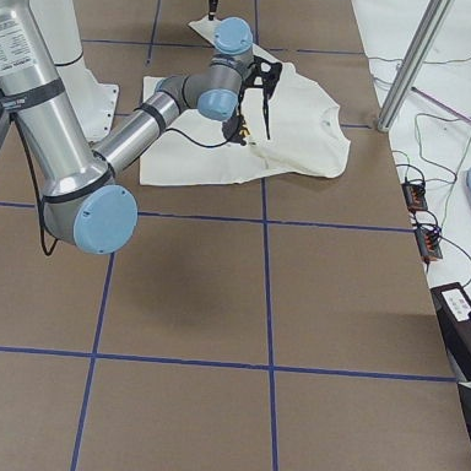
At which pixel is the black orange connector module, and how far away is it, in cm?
(415, 195), 137.9 cm
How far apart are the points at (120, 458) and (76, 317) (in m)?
0.33
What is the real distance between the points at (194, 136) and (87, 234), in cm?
79.3
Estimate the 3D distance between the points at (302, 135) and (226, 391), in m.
0.83
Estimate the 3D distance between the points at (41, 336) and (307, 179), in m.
0.84
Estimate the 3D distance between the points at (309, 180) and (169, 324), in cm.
60.0
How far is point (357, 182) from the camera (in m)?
1.32
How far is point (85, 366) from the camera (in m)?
1.01
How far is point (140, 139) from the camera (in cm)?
93.9
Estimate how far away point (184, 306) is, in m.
1.09
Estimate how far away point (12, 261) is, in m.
1.16
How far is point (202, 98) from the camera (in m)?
0.92
